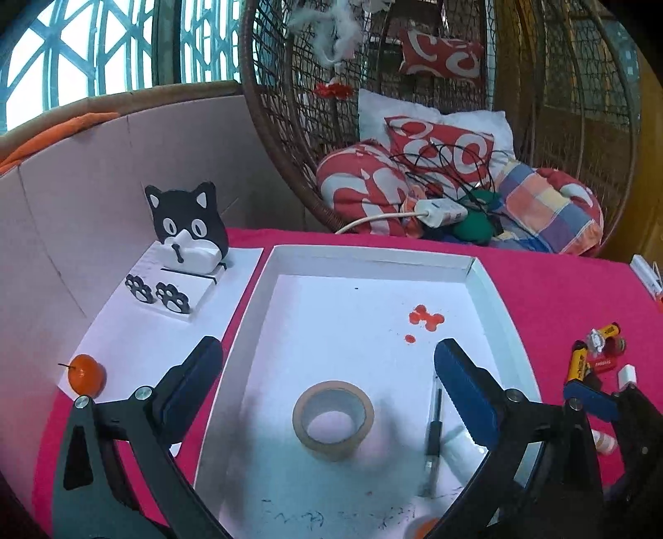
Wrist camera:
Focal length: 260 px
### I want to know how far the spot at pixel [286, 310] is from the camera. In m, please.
~0.263 meters

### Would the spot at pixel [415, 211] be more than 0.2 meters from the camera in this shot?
yes

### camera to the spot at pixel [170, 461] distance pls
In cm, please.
~4.1 centimeters

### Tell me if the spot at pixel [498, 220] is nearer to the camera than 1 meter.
yes

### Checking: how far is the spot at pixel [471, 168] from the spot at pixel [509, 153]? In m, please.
~0.192 meters

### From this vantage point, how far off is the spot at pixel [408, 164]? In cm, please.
~64.1 centimeters

